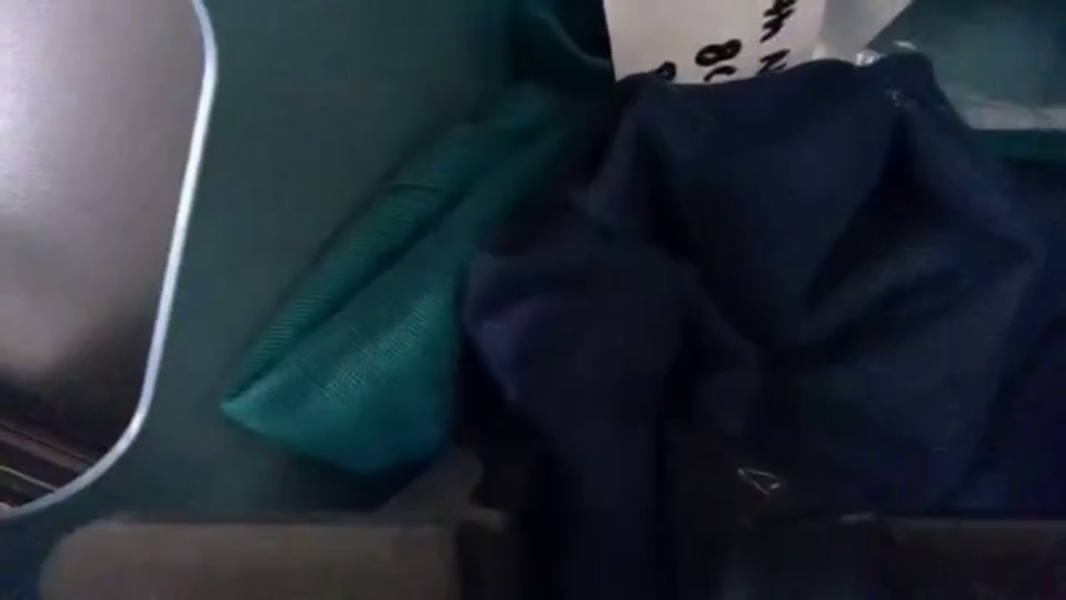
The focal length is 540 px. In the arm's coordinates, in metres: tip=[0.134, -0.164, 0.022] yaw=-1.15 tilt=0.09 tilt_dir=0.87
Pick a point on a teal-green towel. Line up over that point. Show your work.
Teal-green towel: pixel (368, 384)
Spot straight below the gripper: (587, 399)
Gap right in the image ≈ -0.034 m
Gap up in the image ≈ 0.014 m
Image right, in the arm's axes = (cos(yaw), sin(yaw)) = (cos(-1.15), sin(-1.15)) = (0.408, -0.913)
Image up, in the arm's axes = (-sin(yaw), cos(yaw)) = (0.913, 0.408)
Move = gap right × image right + gap up × image up = -0.034 × (0.408, -0.913) + 0.014 × (0.913, 0.408) = (-0.001, 0.037) m
Target = tip + move = (0.134, -0.164) + (-0.001, 0.037) = (0.133, -0.127) m
Distance to move = √((-0.001)² + 0.037²) = 0.037 m
Lined up to begin with (within 0.02 m)? 0.037 ≥ 0.02, so no
